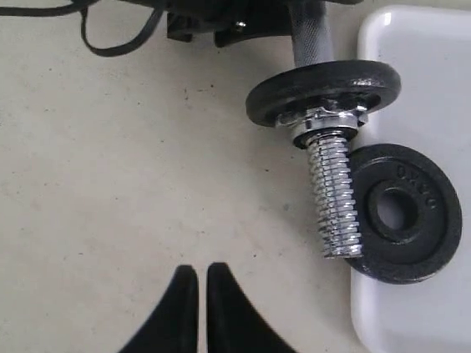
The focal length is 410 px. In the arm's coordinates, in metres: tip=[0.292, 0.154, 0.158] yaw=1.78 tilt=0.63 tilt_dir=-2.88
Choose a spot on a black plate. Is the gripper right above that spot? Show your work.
Black plate: pixel (431, 238)
Spot straight below the gripper: (205, 294)
Gap right in the picture ≈ 0.146 m
Gap up in the picture ≈ 0.038 m
Picture right, in the arm's axes = (cos(yaw), sin(yaw)) = (cos(1.78), sin(1.78)) = (-0.208, 0.978)
Picture up, in the arm's axes = (-sin(yaw), cos(yaw)) = (-0.978, -0.208)
Move = gap right × picture right + gap up × picture up = 0.146 × (-0.208, 0.978) + 0.038 × (-0.978, -0.208) = (-0.068, 0.135) m
New position = tip + move = (0.292, 0.154) + (-0.068, 0.135) = (0.224, 0.289) m
Length of the move = √((-0.068)² + 0.135²) = 0.151 m
Lined up (within 0.02 m)? 0.151 ≥ 0.02, so no
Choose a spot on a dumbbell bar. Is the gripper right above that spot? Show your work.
Dumbbell bar: pixel (336, 201)
Spot straight below the gripper: (205, 294)
Gap right in the picture ≈ 0.072 m
Gap up in the picture ≈ 0.049 m
Picture right, in the arm's axes = (cos(yaw), sin(yaw)) = (cos(1.78), sin(1.78)) = (-0.208, 0.978)
Picture up, in the arm's axes = (-sin(yaw), cos(yaw)) = (-0.978, -0.208)
Move = gap right × picture right + gap up × picture up = 0.072 × (-0.208, 0.978) + 0.049 × (-0.978, -0.208) = (-0.063, 0.060) m
New position = tip + move = (0.292, 0.154) + (-0.063, 0.060) = (0.229, 0.214) m
Length of the move = √((-0.063)² + 0.060²) = 0.087 m
Lined up (within 0.02 m)? 0.087 ≥ 0.02, so no
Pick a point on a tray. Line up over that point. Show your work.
Tray: pixel (421, 330)
Spot straight below the gripper: (205, 294)
Gap right in the picture ≈ 0.142 m
Gap up in the picture ≈ -0.020 m
Picture right, in the arm's axes = (cos(yaw), sin(yaw)) = (cos(1.78), sin(1.78)) = (-0.208, 0.978)
Picture up, in the arm's axes = (-sin(yaw), cos(yaw)) = (-0.978, -0.208)
Move = gap right × picture right + gap up × picture up = 0.142 × (-0.208, 0.978) + (-0.020) × (-0.978, -0.208) = (-0.010, 0.143) m
New position = tip + move = (0.292, 0.154) + (-0.010, 0.143) = (0.282, 0.297) m
Length of the move = √((-0.010)² + 0.143²) = 0.143 m
Already lined up (within 0.02 m)? 0.143 ≥ 0.02, so no
